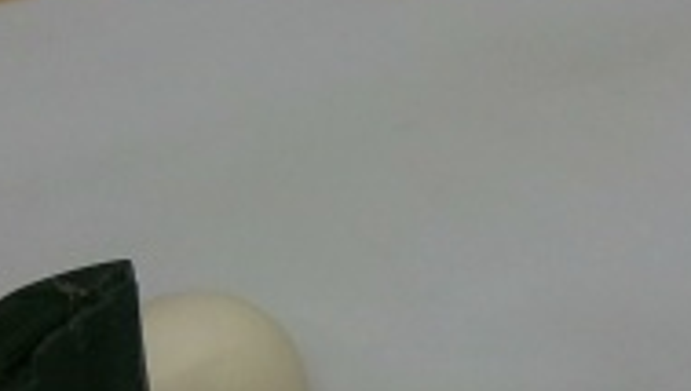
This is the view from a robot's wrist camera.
(1) Given 0.081 m, is the spot at pixel 243,319 nearer the camera than that? Answer yes or no.
Solution: no
(2) Which of the two, the spot at pixel 418,253 or the spot at pixel 213,67, is further from the camera?
Solution: My answer is the spot at pixel 213,67.
(3) Can you estimate how far the spot at pixel 418,253 is from the spot at pixel 199,206?
Solution: I'd say 0.061 m.
(4) Checking: how far is the spot at pixel 38,202 from my camera right now?
Solution: 0.225 m or so.
(5) From the spot at pixel 243,319, how far is the spot at pixel 38,202?
Solution: Roughly 0.105 m in a straight line.
(6) Looking at this photo, is the spot at pixel 235,334 farther from the camera than the spot at pixel 524,158? Answer yes or no.
Solution: no
(7) what is distance of the spot at pixel 199,206 to the camera
Solution: Estimated at 0.220 m.
